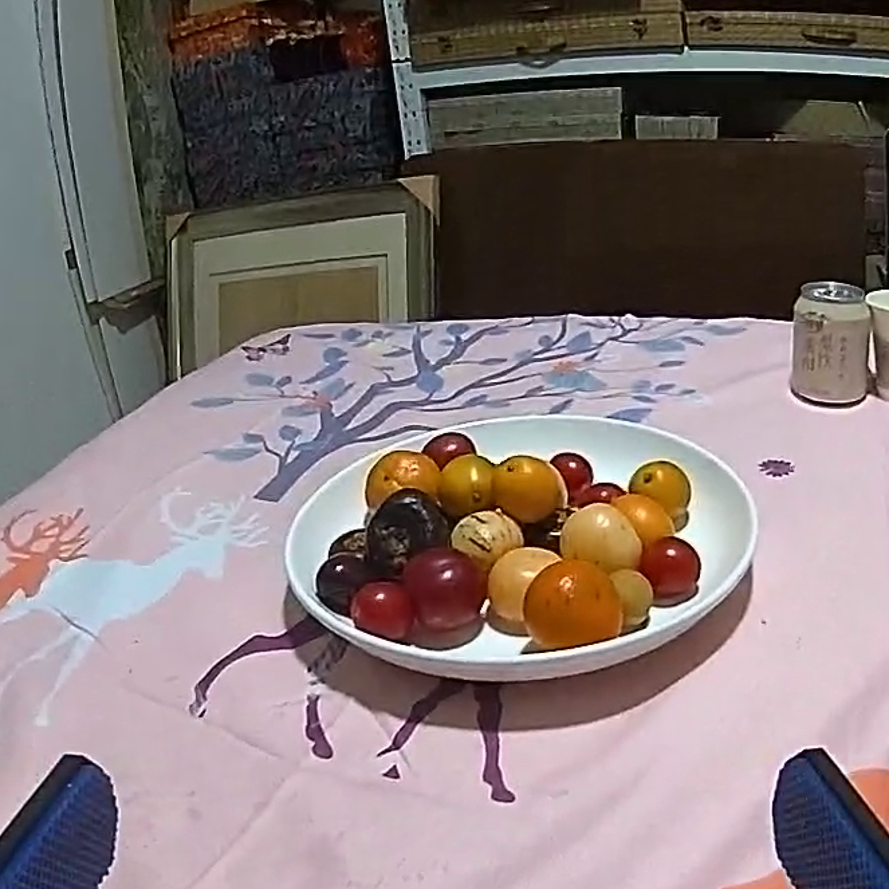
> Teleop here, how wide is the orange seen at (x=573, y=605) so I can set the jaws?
around 4.3 cm
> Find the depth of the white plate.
around 44.6 cm
